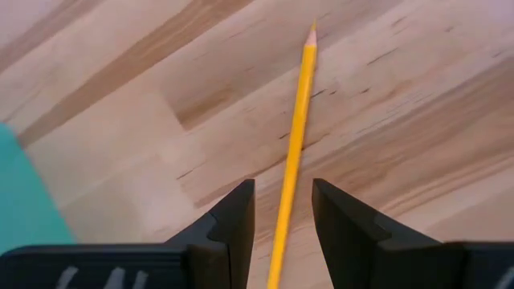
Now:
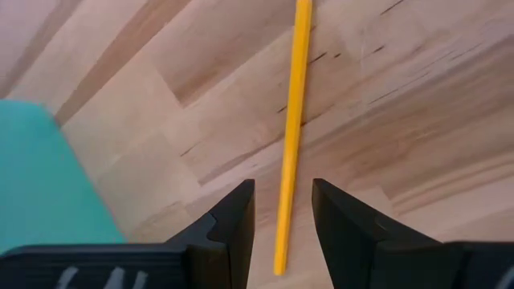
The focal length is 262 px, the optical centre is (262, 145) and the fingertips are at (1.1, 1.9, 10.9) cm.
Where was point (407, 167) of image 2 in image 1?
[383, 185]
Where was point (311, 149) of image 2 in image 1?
[308, 170]
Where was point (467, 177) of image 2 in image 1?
[427, 192]
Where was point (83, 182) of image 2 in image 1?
[50, 211]
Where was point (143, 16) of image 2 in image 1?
[152, 39]
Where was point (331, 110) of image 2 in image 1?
[326, 137]
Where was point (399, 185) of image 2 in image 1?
[377, 201]
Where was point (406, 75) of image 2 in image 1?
[384, 112]
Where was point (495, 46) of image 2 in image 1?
[444, 94]
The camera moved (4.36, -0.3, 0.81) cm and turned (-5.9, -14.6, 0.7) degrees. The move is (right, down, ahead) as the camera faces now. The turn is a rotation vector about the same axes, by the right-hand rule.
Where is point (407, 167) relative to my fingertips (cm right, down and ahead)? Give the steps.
Same point in image 1: (383, 185)
Lens distortion: small
Without the rotation = (383, 185) rotated by (5.9, 14.6, -0.7) degrees = (475, 160)
Parallax in x = 475 − 407 = 68 px
Pixels from centre = 475 − 262 = 213 px
Depth = (focal length × move right − pixels from centre × move ahead) ÷ parallax = (262 × 4.36 − 213 × 0.81) ÷ 68 = (1142.32 − 172.53) ÷ 68 = 969.79 ÷ 68 = 14.3 cm
Right of the camera = (x − centre x) × depth ÷ focal length = (407 − 262) × 14.3 ÷ 262 = 7.9 cm
Down from the camera = (y − centre y) × depth ÷ focal length = (167 − 145) × 14.3 ÷ 262 = 1.2 cm
From the fingertips = (right, down, depth) − fingertips = (7.9, 1.2, 14.3) − (1.1, 1.9, 10.9) = (6.8, -0.7, 3.4) cm
Between the fingers? no
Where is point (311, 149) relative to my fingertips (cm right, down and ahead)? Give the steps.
Same point in image 1: (308, 170)
Lens distortion: small
Without the rotation = (308, 170) rotated by (5.9, 14.6, -0.7) degrees = (382, 143)
Parallax in x = 382 − 311 = 71 px
Pixels from centre = 382 − 262 = 120 px
Depth = (focal length × move right − pixels from centre × move ahead) ÷ parallax = (262 × 4.36 − 120 × 0.81) ÷ 71 = (1142.32 − 97.2) ÷ 71 = 1045.12 ÷ 71 = 14.7 cm
Right of the camera = (x − centre x) × depth ÷ focal length = (311 − 262) × 14.7 ÷ 262 = 2.7 cm
Down from the camera = (y − centre y) × depth ÷ focal length = (149 − 145) × 14.7 ÷ 262 = 0.2 cm
From the fingertips = (right, down, depth) − fingertips = (2.7, 0.2, 14.7) − (1.1, 1.9, 10.9) = (1.6, -1.7, 3.8) cm
Between the fingers? no
